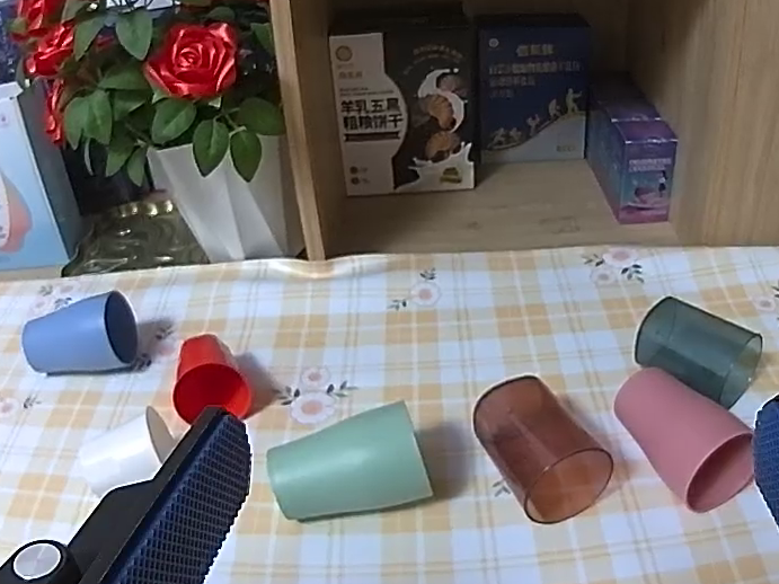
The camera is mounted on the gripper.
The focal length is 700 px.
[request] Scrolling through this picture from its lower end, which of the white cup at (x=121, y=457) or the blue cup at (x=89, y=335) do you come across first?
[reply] the white cup
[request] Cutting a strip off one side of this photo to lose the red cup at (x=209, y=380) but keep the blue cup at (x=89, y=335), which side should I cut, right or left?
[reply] right
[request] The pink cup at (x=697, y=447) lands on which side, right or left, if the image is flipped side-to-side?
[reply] left
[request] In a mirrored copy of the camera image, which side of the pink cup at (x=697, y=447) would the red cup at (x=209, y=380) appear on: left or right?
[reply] right
